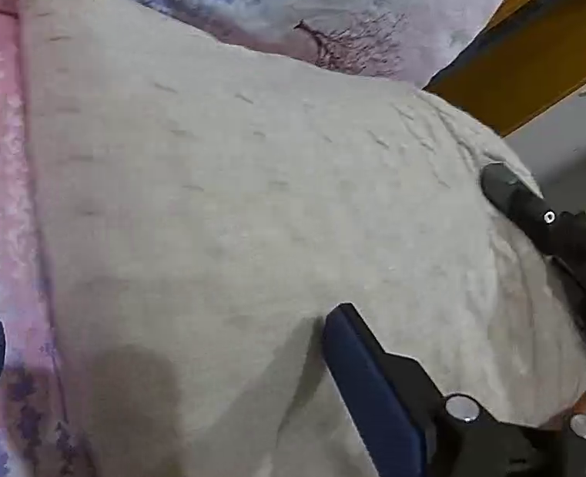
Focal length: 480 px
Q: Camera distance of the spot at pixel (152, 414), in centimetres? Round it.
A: 11
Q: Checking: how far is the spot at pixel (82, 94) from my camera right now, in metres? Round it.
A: 0.14
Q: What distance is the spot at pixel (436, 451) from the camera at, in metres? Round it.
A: 0.08
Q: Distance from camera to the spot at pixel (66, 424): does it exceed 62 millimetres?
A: Yes.
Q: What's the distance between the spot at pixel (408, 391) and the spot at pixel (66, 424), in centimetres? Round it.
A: 10
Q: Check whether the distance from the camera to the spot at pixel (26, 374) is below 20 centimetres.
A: Yes.
